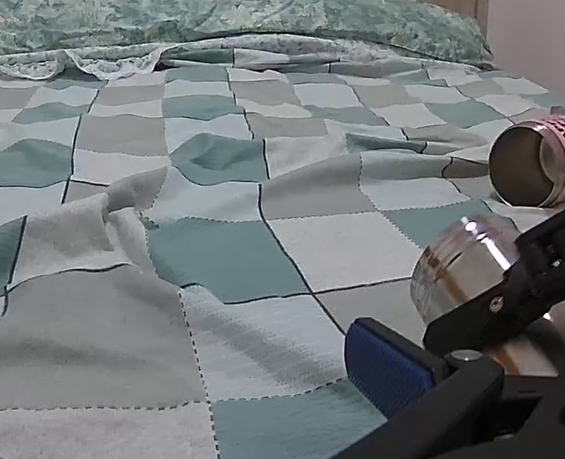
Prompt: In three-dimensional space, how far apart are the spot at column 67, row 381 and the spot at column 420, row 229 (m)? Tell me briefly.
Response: Estimated: 0.291 metres.

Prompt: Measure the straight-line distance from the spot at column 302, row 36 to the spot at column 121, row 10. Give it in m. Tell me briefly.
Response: Roughly 0.356 metres in a straight line.

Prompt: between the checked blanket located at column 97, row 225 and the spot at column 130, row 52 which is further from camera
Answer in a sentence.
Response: The spot at column 130, row 52 is the farther one.

